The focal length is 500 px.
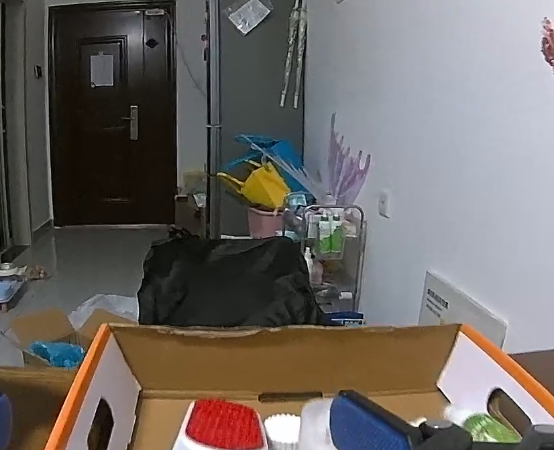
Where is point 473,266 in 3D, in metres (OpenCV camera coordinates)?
(0.515, 0.096, 1.230)

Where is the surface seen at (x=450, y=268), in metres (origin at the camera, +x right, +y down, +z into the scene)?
(0.490, 0.111, 1.348)

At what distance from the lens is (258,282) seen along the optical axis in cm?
145.1

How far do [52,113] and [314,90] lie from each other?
2.71 meters

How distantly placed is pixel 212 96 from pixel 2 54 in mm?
1842

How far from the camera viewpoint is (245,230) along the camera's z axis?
288.1cm

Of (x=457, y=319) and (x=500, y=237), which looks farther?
(x=457, y=319)

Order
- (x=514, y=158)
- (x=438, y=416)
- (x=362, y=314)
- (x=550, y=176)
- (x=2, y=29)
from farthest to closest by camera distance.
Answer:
(x=2, y=29), (x=362, y=314), (x=514, y=158), (x=550, y=176), (x=438, y=416)

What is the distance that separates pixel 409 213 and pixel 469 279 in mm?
410

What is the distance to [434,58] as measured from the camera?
140.5 cm

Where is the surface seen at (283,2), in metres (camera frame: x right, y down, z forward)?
(0.087, -1.322, 2.794)

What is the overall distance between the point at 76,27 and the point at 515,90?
4.13 m

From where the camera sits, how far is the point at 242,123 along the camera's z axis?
9.487 feet

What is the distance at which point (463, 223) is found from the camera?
1.29m

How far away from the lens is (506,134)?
3.568 ft

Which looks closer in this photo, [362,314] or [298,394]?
[298,394]

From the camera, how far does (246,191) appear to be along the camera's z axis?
2.62 m

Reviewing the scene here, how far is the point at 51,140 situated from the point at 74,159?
283 millimetres

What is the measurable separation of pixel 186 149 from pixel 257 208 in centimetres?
213.1

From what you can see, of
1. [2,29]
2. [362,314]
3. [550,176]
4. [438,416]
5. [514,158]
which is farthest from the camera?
[2,29]

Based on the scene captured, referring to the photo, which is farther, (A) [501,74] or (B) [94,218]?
(B) [94,218]

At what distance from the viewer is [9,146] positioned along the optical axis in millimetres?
3452

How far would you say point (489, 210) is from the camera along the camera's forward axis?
46.10 inches
